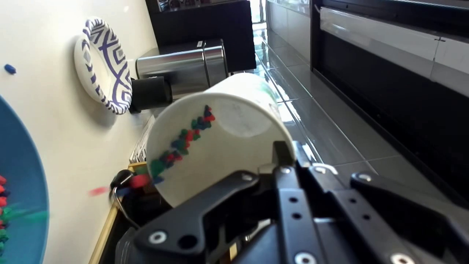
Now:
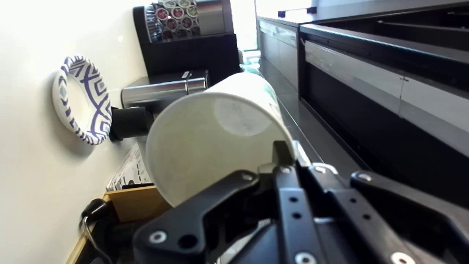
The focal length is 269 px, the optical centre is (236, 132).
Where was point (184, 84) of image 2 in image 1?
[201, 53]
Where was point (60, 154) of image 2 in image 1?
[86, 123]
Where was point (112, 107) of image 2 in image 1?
[130, 77]
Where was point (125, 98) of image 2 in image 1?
[139, 69]
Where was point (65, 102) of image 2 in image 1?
[90, 68]
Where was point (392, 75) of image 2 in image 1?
[425, 36]
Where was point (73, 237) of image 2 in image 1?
[104, 207]
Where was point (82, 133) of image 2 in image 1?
[107, 102]
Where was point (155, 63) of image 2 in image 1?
[164, 33]
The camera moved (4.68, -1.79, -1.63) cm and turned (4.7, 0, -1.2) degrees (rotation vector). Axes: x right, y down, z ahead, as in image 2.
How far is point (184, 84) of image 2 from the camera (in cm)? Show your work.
In image 1: (201, 53)
Lens distortion: small
Without the rotation = (201, 53) rotated by (-4.7, 0, 1.2) degrees = (203, 76)
Disparity in x = 203 - 184 = 19 px
Pixels from centre = 203 - 236 = -33 px
Depth = (focal length · move right - pixels from centre · move ahead) / disparity = (269 · 4.68 - (-33) · (-1.63)) / 19 = (1258.92 - 53.79) / 19 = 1205.13 / 19 = 63.4 cm
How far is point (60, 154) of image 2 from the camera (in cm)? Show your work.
In image 1: (86, 123)
Lens distortion: small
Without the rotation = (86, 123) rotated by (-4.7, 0, 1.2) degrees = (86, 142)
Disparity in x = 86 - 60 = 26 px
Pixels from centre = 86 - 236 = -150 px
Depth = (focal length · move right - pixels from centre · move ahead) / disparity = (269 · 4.68 - (-150) · (-1.63)) / 26 = (1258.92 - 244.5) / 26 = 1014.42 / 26 = 39.0 cm
